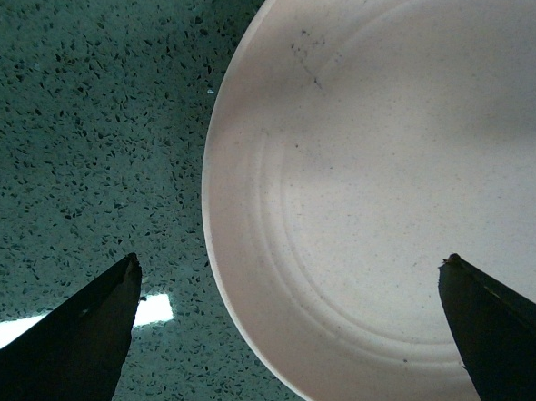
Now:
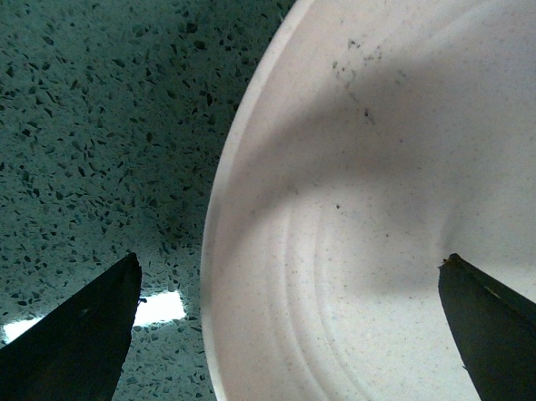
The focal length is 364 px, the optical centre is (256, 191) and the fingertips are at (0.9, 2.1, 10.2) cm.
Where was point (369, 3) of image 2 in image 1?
[313, 6]
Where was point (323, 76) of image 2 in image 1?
[285, 53]
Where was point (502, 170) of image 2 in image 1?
[409, 123]
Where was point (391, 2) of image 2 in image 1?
[329, 6]
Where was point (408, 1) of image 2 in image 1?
[340, 6]
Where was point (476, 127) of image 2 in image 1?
[390, 92]
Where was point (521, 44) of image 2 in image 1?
[417, 37]
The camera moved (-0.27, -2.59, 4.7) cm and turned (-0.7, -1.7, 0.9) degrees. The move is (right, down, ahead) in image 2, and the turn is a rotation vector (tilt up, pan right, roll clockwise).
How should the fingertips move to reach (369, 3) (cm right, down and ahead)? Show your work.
In image 1: (313, 6)
Lens distortion: small
Without the rotation = (313, 6) rotated by (0.7, 1.7, -0.9) degrees = (322, -2)
Parallax in x = 322 − 369 = -47 px
Pixels from centre = 322 − 256 = 66 px
Depth = (focal length × move right − pixels from centre × move ahead) / parallax = (364 × (-0.27) − 66 × 4.7) / (-47) = (-98.28 − 310.2) / (-47) = -408.48 / (-47) = 8.7 cm
Right of the camera = (x − centre x) × depth / focal length = (369 − 256) × 8.7 / 364 = 2.7 cm
Down from the camera = (y − centre y) × depth / focal length = (3 − 191) × 8.7 / 364 = -4.5 cm
From the fingertips = (right, down, depth) − fingertips = (2.7, -4.5, 8.7) − (0.9, 2.1, 10.2) = (1.8, -6.6, -1.5) cm
Between the fingers? no
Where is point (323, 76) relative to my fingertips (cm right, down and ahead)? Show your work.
In image 1: (285, 53)
Lens distortion: small
Without the rotation = (285, 53) rotated by (0.7, 1.7, -0.9) degrees = (294, 47)
Parallax in x = 294 − 323 = -29 px
Pixels from centre = 294 − 256 = 38 px
Depth = (focal length × move right − pixels from centre × move ahead) / parallax = (364 × (-0.27) − 38 × 4.7) / (-29) = (-98.28 − 178.6) / (-29) = -276.88 / (-29) = 9.5 cm
Right of the camera = (x − centre x) × depth / focal length = (323 − 256) × 9.5 / 364 = 1.7 cm
Down from the camera = (y − centre y) × depth / focal length = (76 − 191) × 9.5 / 364 = -3.0 cm
From the fingertips = (right, down, depth) − fingertips = (1.7, -3.0, 9.5) − (0.9, 2.1, 10.2) = (0.8, -5.1, -0.7) cm
Between the fingers? no
